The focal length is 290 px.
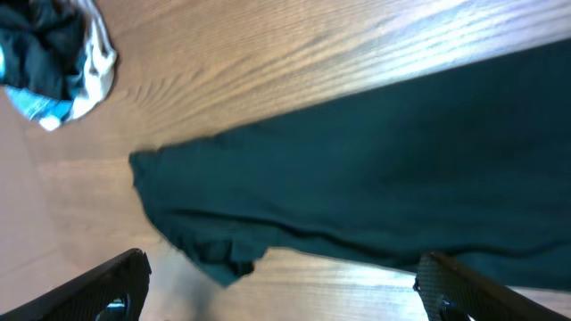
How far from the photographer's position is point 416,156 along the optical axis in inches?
11.71

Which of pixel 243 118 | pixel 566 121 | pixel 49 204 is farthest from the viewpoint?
pixel 49 204

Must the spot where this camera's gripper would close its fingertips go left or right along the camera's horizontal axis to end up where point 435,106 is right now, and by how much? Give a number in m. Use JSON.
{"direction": "right", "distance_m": 0.148}

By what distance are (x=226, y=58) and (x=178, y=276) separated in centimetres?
42.0

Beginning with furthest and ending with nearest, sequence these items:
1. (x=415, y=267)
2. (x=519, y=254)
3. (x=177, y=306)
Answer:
(x=177, y=306) → (x=415, y=267) → (x=519, y=254)

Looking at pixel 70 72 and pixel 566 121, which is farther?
pixel 70 72

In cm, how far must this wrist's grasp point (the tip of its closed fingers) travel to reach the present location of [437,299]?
4.7

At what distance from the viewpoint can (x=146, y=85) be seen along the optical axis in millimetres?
477

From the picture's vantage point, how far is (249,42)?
0.365 m

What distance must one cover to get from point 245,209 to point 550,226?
33.0 centimetres

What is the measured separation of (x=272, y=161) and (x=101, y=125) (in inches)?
15.76

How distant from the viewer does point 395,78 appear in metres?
0.291

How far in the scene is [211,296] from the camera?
521mm

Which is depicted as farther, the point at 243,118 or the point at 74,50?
the point at 74,50

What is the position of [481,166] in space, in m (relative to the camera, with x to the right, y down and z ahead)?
(0.187, 0.006, 0.271)

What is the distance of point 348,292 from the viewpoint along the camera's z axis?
0.377m

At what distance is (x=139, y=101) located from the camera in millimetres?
495

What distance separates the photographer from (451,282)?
7.8 centimetres

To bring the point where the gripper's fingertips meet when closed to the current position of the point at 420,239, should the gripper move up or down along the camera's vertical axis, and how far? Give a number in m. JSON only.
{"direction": "down", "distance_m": 0.052}

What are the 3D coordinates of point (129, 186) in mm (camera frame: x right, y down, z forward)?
(-302, 54, 569)

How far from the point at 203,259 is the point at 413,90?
14.48 inches

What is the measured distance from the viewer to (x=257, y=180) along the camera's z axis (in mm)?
395

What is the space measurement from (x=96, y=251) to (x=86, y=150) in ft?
0.869

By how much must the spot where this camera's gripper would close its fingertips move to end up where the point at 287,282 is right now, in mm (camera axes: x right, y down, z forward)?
(7, 145, 329)

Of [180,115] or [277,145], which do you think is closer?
[277,145]

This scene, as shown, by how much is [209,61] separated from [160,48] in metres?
0.102

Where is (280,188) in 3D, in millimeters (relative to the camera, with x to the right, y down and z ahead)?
(-3, 38, 382)
